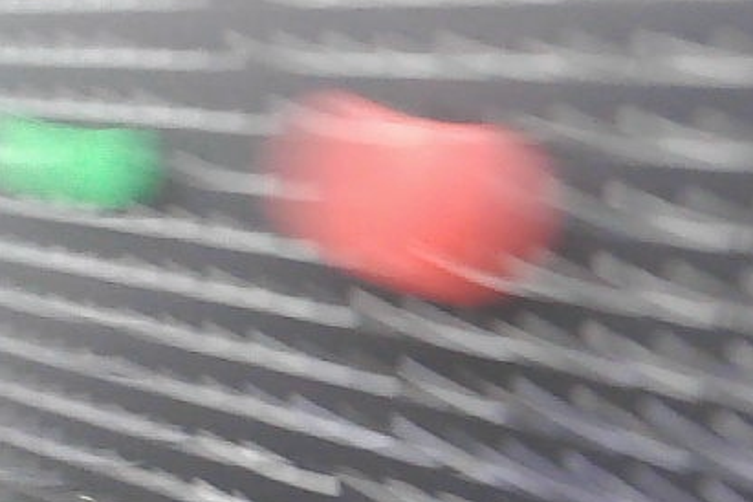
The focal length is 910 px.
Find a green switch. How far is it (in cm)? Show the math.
Location: (35, 158)
Edges: (61, 201), (70, 127)
Span in pixels = √((70 - 61)² + (201 - 127)²) = 75 px
Actual span ≈ 2.4 cm
Depth = focal length × actual span / span in pixels = 910 × 2.4 / 75 = 29.1 cm
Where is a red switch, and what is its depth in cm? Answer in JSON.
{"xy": [435, 209], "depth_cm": 20.0}
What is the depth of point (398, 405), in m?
0.234
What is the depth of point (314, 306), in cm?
24.2
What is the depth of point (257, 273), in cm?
25.0
